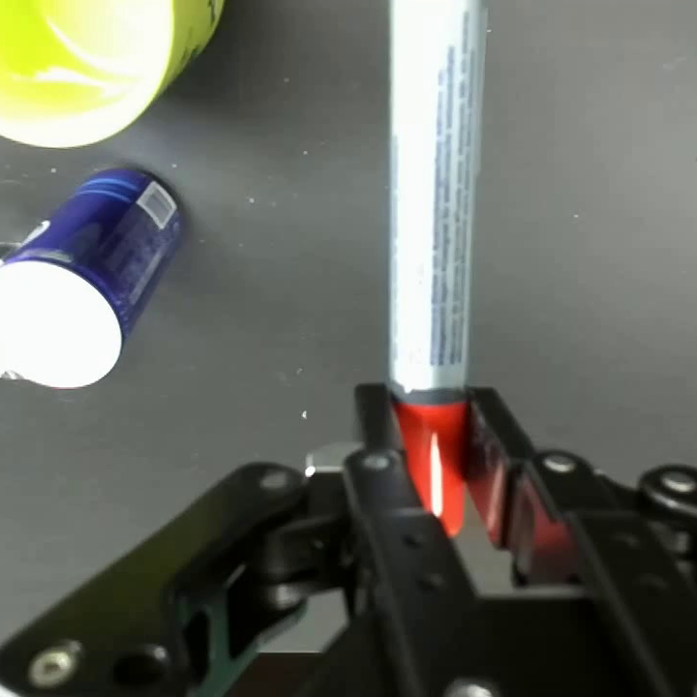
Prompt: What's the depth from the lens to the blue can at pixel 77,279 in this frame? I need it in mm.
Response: Approximately 245 millimeters

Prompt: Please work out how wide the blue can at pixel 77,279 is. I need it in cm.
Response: Approximately 5 centimeters

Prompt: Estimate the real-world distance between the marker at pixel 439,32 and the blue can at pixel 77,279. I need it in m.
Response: Approximately 0.16 meters

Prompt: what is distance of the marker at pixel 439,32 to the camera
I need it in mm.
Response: Approximately 132 millimeters

